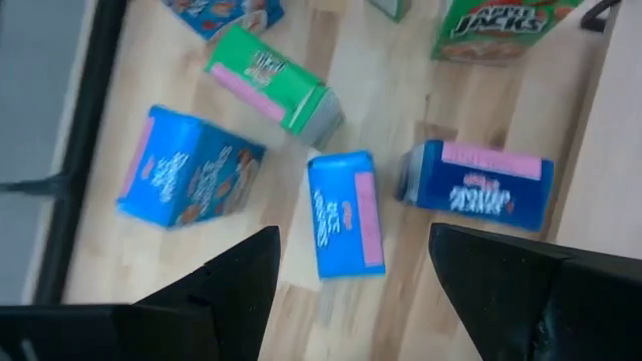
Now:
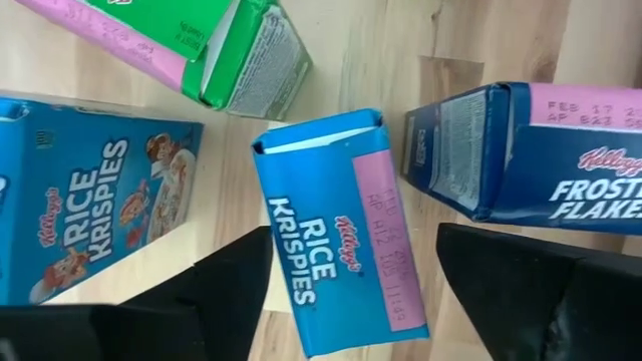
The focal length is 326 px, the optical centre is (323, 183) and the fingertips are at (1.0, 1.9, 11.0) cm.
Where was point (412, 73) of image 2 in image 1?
[409, 131]
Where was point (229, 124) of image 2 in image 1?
[281, 148]
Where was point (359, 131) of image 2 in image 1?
[360, 161]
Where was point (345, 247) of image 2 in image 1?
[346, 217]
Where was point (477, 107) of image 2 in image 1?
[422, 150]
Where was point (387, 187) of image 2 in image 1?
[371, 189]
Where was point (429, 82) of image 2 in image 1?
[420, 137]
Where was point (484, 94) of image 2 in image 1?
[424, 144]
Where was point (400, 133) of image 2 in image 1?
[396, 168]
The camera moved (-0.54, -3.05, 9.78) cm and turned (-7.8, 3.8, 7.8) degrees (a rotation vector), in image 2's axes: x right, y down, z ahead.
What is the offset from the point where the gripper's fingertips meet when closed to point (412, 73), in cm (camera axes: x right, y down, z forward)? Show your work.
Same point in image 1: (409, 131)
Lens distortion: small
Corrected for the turn = (409, 131) rotated by (7.8, -3.8, -7.8) degrees = (378, 75)
Parallax in x = 378 − 412 = -34 px
Pixels from centre = 378 − 323 = 55 px
Depth = (focal length × move right − pixels from centre × move ahead) ÷ parallax = (326 × (-0.54) − 55 × 9.78) ÷ (-34) = (-176.04 − 537.9) ÷ (-34) = -713.94 ÷ (-34) = 21.0 cm
Right of the camera = (x − centre x) × depth ÷ focal length = (412 − 323) × 21.0 ÷ 326 = 5.7 cm
Down from the camera = (y − centre y) × depth ÷ focal length = (73 − 183) × 21.0 ÷ 326 = -7.1 cm
Offset = (right, down, depth) − fingertips = (5.7, -7.1, 21.0) − (1.0, 1.9, 11.0) = (4.7, -9.0, 10.0) cm
Would the fingertips close on that exact spot? no
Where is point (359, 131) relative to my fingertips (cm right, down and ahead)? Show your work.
Same point in image 1: (360, 161)
Lens distortion: small
Corrected for the turn = (360, 161) rotated by (7.8, -3.8, -7.8) degrees = (332, 113)
Parallax in x = 332 − 359 = -27 px
Pixels from centre = 332 − 323 = 9 px
Depth = (focal length × move right − pixels from centre × move ahead) ÷ parallax = (326 × (-0.54) − 9 × 9.78) ÷ (-27) = (-176.04 − 88.02) ÷ (-27) = -264.06 ÷ (-27) = 9.8 cm
Right of the camera = (x − centre x) × depth ÷ focal length = (359 − 323) × 9.8 ÷ 326 = 1.1 cm
Down from the camera = (y − centre y) × depth ÷ focal length = (131 − 183) × 9.8 ÷ 326 = -1.6 cm
Offset = (right, down, depth) − fingertips = (1.1, -1.6, 9.8) − (1.0, 1.9, 11.0) = (0.1, -3.5, -1.2) cm
Would the fingertips close on that exact spot? no
